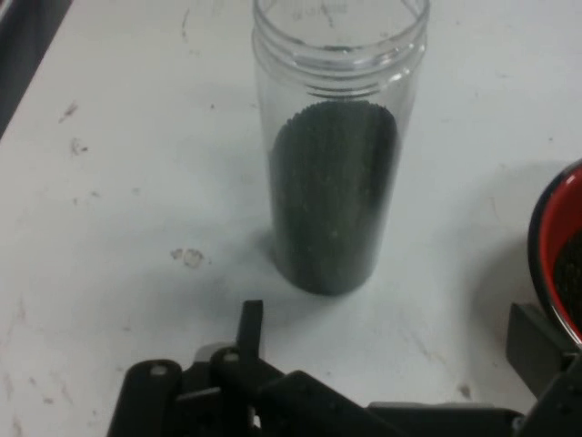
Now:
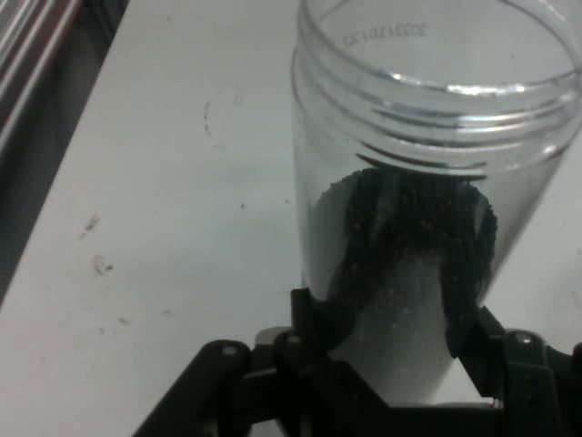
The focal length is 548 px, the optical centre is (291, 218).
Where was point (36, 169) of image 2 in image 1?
[15, 75]
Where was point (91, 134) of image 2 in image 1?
[73, 31]
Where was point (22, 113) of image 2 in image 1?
[5, 14]
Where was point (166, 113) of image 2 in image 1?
[146, 18]
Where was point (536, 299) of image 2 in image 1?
[457, 201]
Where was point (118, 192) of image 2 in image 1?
[96, 85]
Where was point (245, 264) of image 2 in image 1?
[210, 156]
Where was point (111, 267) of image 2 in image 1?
[86, 148]
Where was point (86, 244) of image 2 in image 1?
[64, 127]
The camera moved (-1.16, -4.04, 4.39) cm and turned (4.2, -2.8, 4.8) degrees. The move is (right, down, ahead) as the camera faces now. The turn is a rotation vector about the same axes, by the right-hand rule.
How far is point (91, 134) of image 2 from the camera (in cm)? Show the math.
Same point in image 1: (73, 31)
Lens distortion: small
Corrected for the turn = (73, 31) rotated by (-4.2, 2.8, -4.8) degrees = (95, 95)
Parallax in y = 95 − 134 = -39 px
Pixels from centre = 95 − 218 = -123 px
Depth = (focal length × move down − pixels from centre × move ahead) / parallax = (548 × (-4.04) − (-123) × 4.39) / (-39) = (-2213.92 − (-539.97)) / (-39) = -1673.95 / (-39) = 42.9 cm
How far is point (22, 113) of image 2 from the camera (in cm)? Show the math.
Same point in image 1: (5, 14)
Lens distortion: small
Corrected for the turn = (5, 14) rotated by (-4.2, 2.8, -4.8) degrees = (31, 85)
Parallax in y = 85 − 113 = -28 px
Pixels from centre = 85 − 218 = -133 px
Depth = (focal length × move down − pixels from centre × move ahead) / parallax = (548 × (-4.04) − (-133) × 4.39) / (-28) = (-2213.92 − (-583.87)) / (-28) = -1630.05 / (-28) = 58.2 cm
